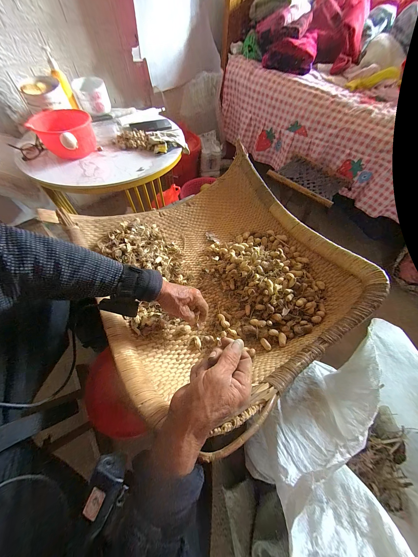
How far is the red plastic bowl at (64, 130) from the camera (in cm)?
61.0
